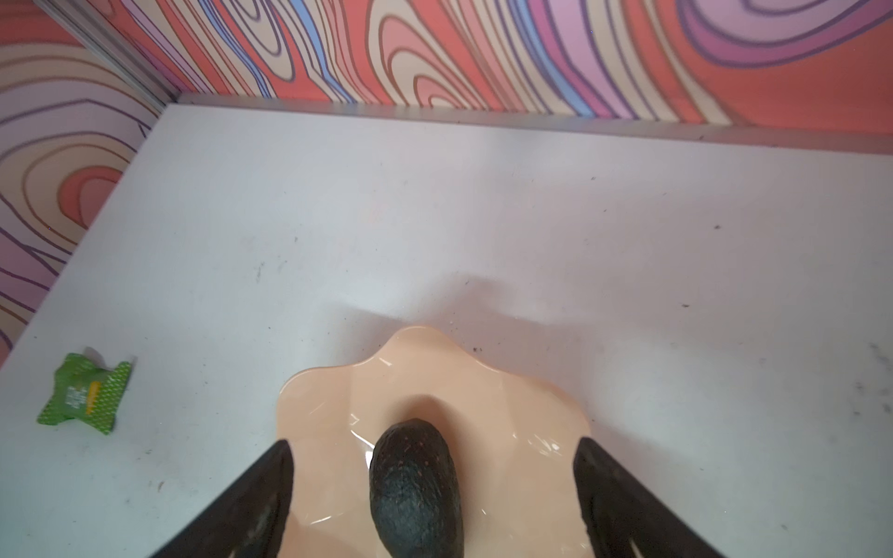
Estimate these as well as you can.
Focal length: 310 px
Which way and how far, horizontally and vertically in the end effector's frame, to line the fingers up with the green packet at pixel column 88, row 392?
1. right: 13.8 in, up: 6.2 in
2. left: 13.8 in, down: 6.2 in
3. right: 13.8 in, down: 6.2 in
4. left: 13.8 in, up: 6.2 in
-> 2
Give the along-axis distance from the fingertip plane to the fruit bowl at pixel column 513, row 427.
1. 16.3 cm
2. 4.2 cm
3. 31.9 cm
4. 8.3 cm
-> 4
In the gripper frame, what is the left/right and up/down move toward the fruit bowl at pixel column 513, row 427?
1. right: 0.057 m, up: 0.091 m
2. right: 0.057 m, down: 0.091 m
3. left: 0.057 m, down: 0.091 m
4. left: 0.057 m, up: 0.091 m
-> 2
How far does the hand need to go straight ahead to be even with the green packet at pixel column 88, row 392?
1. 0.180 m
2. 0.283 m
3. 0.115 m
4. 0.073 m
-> 1
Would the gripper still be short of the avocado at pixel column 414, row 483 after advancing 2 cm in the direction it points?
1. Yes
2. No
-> 1
